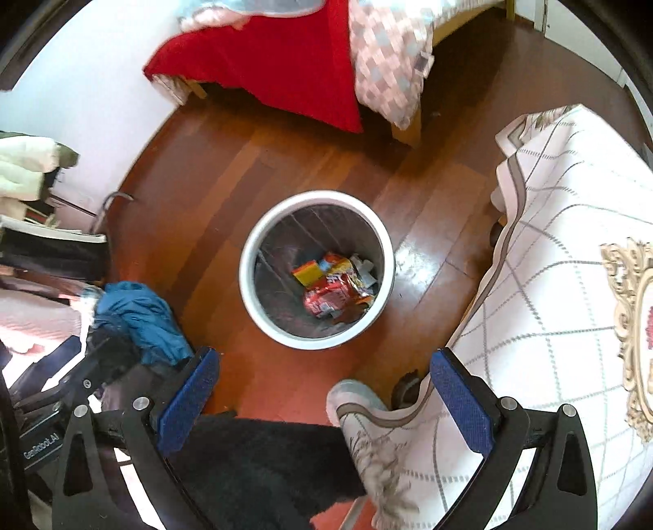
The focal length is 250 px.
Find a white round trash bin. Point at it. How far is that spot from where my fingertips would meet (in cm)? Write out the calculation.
Where the fingertips would meet: at (327, 347), depth ≈ 12.9 cm
White round trash bin: at (309, 225), depth ≈ 46.8 cm
Ahead = object depth - fingertip depth = 46.8 - 12.9 = 33.9 cm
Right of the fingertips ≈ -3.0 cm
Down from the fingertips ≈ -13.6 cm
Distance = sqrt(ahead^2 + right^2 + down^2) = sqrt(33.9^2 + (-3.0)^2 + (-13.6)^2) = 36.6 cm
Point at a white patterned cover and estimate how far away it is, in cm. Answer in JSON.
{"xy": [538, 335], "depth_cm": 13.4}
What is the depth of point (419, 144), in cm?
66.0
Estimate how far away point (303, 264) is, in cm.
55.8
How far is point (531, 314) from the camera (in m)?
0.14
